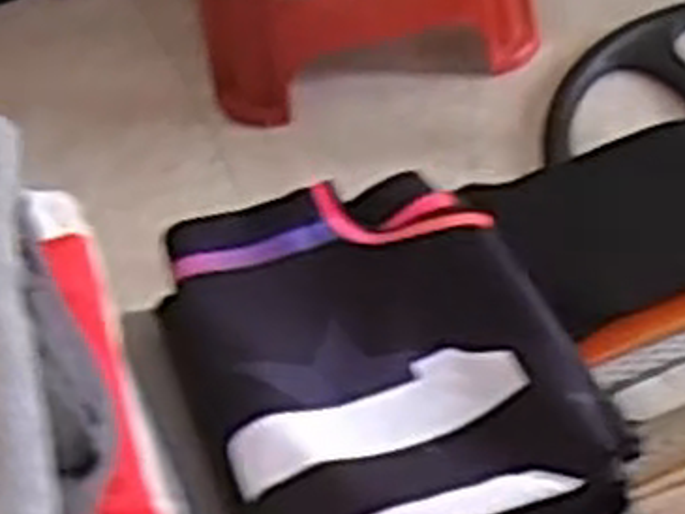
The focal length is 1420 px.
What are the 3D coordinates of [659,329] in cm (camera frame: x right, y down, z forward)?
(15.9, 3.6, 71.6)

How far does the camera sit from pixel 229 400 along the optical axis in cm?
63.4

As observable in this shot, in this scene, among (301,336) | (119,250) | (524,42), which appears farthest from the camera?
(524,42)

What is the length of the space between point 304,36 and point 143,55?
1.064 feet

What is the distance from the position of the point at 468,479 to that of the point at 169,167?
3.286ft

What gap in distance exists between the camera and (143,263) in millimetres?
1466

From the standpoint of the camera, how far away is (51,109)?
1.85 meters

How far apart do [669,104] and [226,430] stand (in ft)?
3.45

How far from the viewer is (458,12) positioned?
161.4 centimetres

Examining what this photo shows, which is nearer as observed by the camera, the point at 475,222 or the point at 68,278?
the point at 68,278

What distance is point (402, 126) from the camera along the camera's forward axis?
161.2 centimetres

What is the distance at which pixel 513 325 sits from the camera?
0.65 metres

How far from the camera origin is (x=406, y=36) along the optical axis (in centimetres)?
162.2

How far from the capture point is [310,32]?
5.272ft

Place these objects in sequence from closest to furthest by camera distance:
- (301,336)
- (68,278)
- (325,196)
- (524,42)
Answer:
1. (68,278)
2. (301,336)
3. (325,196)
4. (524,42)

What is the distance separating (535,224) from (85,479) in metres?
0.36

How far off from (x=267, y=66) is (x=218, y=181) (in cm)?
16.9

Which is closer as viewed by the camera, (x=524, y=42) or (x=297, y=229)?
(x=297, y=229)

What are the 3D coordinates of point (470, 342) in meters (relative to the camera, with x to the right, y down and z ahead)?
(0.058, 0.039, 0.652)

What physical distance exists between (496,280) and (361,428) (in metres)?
0.10

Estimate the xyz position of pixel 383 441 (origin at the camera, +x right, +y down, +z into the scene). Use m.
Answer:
(0.018, 0.079, 0.620)

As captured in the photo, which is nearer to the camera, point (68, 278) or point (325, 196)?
point (68, 278)

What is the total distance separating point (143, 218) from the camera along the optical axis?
58.54 inches
